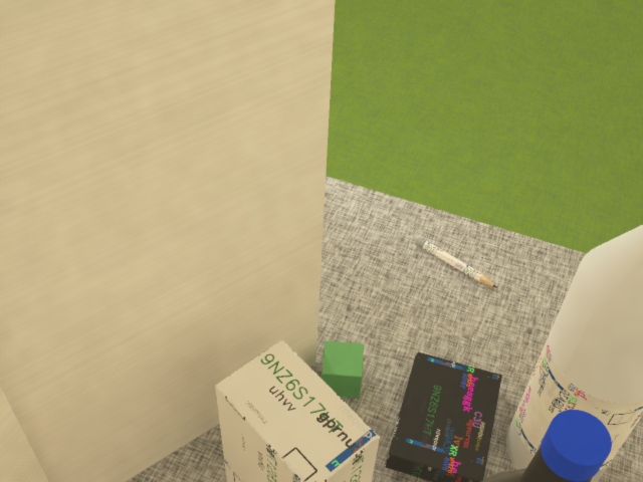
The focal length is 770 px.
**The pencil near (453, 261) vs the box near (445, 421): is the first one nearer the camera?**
No

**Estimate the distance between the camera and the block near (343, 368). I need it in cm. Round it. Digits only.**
71

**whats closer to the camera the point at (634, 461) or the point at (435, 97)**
point at (634, 461)

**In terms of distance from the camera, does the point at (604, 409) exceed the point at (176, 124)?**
Yes

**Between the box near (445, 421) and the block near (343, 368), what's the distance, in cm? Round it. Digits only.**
10

